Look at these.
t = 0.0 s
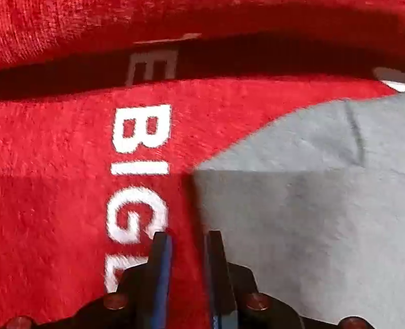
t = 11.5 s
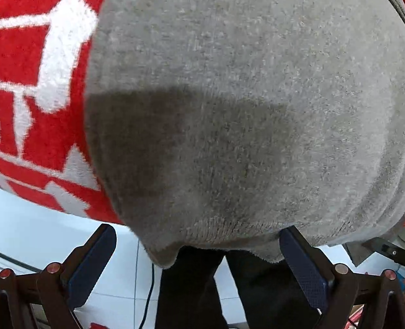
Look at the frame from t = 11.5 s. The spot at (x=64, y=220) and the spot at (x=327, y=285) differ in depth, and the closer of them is the spot at (x=327, y=285).
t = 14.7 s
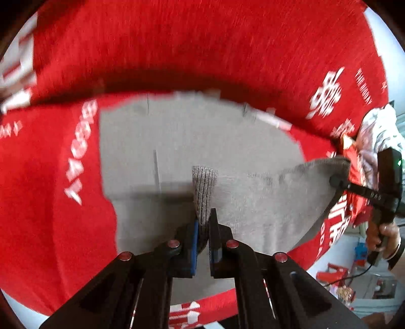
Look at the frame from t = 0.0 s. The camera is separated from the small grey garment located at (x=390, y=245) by 15 centimeters.
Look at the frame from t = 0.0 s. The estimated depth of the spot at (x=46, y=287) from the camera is 13 centimeters.
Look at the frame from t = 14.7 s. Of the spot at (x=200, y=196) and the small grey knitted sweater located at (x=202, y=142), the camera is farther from the small grey knitted sweater located at (x=202, y=142).
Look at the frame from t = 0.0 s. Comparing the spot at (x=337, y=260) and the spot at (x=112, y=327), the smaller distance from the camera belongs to the spot at (x=112, y=327).
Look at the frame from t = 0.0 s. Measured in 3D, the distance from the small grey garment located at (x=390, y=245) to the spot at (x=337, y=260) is 4 centimeters.
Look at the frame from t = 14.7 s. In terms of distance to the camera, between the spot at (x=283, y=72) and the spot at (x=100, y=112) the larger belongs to the spot at (x=283, y=72).
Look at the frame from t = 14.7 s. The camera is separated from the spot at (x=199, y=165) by 24 centimeters.
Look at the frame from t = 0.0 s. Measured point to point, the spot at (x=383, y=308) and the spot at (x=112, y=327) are 14 centimeters apart.
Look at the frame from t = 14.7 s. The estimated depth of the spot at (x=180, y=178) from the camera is 22 centimeters.
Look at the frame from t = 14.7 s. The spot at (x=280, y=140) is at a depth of 35 centimeters.
